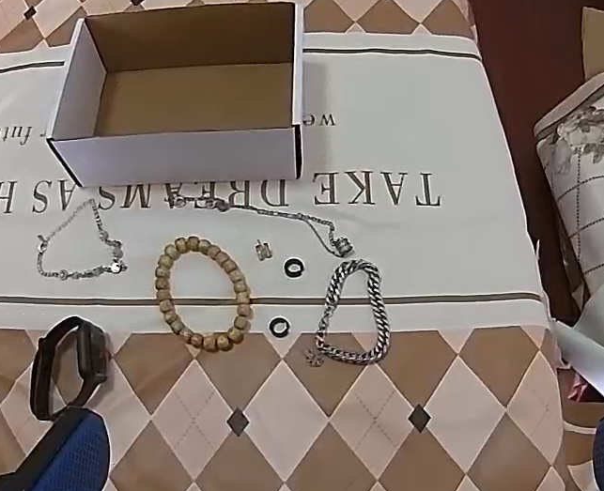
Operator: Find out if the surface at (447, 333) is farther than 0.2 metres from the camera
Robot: Yep
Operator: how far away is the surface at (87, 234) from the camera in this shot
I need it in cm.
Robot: Approximately 42.9 centimetres
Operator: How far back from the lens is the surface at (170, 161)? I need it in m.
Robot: Approximately 0.412 metres
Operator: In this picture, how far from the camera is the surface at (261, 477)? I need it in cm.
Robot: Approximately 36.2 centimetres
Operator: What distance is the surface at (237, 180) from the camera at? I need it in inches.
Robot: Approximately 17.3 inches
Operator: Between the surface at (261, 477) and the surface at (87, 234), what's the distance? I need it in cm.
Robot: Approximately 22.3 centimetres
